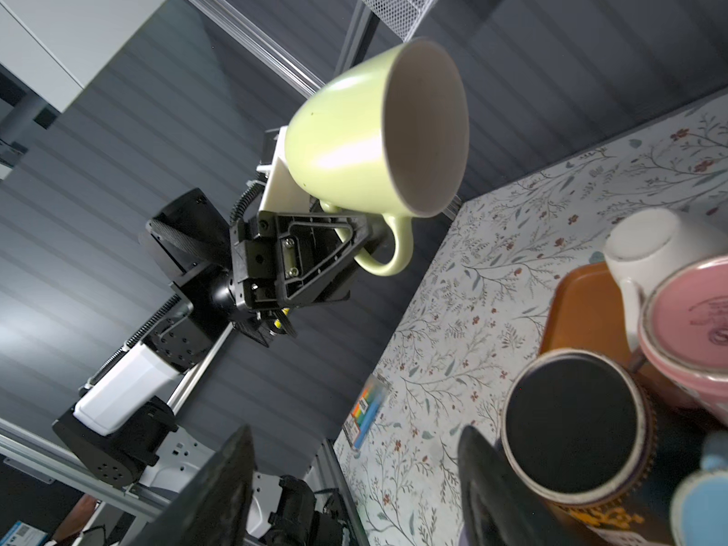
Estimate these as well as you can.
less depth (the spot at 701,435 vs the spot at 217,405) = the spot at 701,435
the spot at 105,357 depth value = 69.3 centimeters
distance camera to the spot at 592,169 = 50.9 centimeters
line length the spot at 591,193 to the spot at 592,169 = 5.6 centimeters
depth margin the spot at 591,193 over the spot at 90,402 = 11.3 centimeters
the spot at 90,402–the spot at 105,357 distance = 41.7 centimeters
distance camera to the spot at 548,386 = 24.6 centimeters
